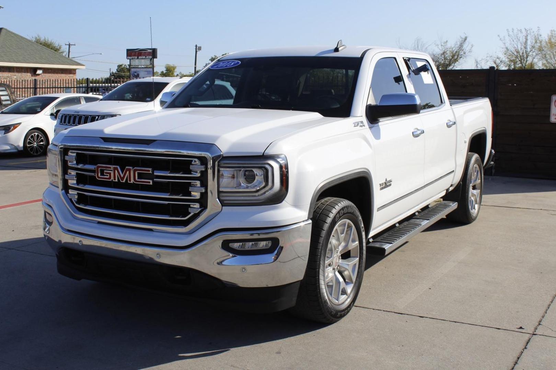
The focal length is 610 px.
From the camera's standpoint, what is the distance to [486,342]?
3.94 metres

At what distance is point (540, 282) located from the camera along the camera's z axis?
5.19 meters

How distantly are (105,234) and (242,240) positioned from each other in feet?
3.05

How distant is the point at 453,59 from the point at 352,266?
3949cm

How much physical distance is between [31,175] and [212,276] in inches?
350

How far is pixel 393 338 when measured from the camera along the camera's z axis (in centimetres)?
402

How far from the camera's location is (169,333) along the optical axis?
4.12m

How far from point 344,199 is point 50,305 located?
7.75 feet

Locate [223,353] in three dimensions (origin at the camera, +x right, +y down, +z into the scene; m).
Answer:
(-0.34, 1.05, 3.81)

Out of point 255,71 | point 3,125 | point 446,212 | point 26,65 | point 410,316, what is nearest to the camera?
point 410,316

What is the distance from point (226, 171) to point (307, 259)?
74cm

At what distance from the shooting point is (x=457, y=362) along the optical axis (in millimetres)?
3658

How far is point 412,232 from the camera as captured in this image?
209 inches

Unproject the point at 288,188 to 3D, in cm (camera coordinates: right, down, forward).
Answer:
(6, 2, 363)

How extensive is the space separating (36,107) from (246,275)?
13.4 meters

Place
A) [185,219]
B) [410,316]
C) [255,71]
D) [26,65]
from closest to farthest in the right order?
[185,219], [410,316], [255,71], [26,65]

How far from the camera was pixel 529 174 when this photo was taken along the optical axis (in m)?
11.6

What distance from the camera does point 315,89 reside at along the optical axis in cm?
496

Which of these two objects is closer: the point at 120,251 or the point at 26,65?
the point at 120,251

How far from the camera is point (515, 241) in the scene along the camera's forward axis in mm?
6586

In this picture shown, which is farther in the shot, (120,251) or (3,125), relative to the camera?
(3,125)

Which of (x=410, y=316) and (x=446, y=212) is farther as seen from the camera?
(x=446, y=212)

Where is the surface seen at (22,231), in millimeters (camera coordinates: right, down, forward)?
(-2880, 529, 6891)
